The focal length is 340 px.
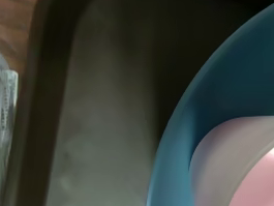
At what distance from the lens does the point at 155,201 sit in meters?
0.128

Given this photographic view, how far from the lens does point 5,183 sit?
157 mm

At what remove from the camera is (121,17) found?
16.5cm

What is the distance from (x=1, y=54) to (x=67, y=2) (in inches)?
1.43

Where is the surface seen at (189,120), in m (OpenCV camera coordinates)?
(0.023, 0.008, 0.143)

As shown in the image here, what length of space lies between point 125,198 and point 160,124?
4.1 centimetres

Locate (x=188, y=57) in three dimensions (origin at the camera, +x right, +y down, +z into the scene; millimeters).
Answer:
(26, -23, 168)

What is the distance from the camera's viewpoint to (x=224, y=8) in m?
0.167

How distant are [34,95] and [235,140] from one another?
96 mm

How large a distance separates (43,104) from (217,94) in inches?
3.15

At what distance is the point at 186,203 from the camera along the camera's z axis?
0.153 metres

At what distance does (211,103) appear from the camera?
15.7 centimetres

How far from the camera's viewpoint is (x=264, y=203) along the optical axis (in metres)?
0.163

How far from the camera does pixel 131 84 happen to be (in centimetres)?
16.7

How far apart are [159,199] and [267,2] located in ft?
0.373

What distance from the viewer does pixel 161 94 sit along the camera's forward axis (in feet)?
0.552

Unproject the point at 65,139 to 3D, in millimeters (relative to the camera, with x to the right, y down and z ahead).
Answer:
(-32, 17, 167)

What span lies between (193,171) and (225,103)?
1.57 inches
